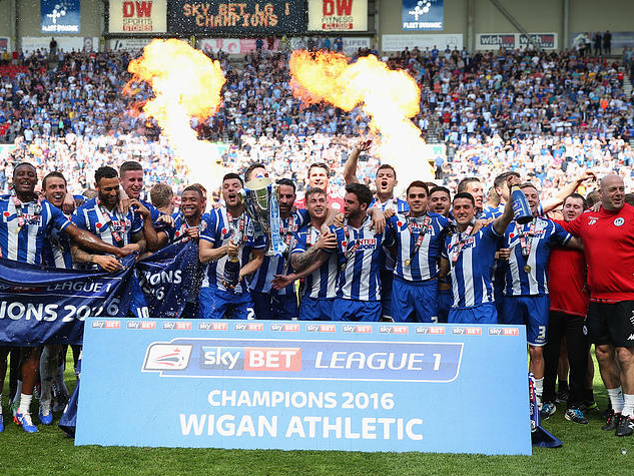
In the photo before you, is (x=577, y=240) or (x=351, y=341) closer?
(x=351, y=341)

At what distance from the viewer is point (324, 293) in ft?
22.9

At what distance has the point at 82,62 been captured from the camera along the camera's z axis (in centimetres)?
3819

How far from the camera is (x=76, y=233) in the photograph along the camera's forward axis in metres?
6.66

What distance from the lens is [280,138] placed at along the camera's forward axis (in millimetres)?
31977

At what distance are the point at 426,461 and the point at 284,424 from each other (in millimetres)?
1021

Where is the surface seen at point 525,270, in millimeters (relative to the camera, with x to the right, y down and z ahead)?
(1822, 281, 7239)

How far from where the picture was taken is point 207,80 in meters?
34.7

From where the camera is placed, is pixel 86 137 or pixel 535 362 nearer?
pixel 535 362

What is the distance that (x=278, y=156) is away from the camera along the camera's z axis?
30123 mm

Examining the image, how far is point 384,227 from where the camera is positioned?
6.62 metres

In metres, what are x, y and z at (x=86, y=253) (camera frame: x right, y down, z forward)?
(-1.93, 0.13, 6.75)

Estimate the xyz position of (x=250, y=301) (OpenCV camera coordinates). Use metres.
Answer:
(-0.57, 0.55, 7.05)

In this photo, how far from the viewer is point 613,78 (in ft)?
121

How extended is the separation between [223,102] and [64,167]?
318 inches

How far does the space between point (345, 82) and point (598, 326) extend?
94.1 ft

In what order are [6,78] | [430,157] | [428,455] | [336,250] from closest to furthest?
[428,455] < [336,250] < [430,157] < [6,78]

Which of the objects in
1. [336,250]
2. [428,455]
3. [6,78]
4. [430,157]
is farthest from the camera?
[6,78]

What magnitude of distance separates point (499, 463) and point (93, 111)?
32.4m

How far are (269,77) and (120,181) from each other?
30146 millimetres

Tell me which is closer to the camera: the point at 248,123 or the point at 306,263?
the point at 306,263

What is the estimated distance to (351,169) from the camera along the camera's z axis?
8.23 meters

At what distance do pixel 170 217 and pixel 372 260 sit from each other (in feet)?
6.27
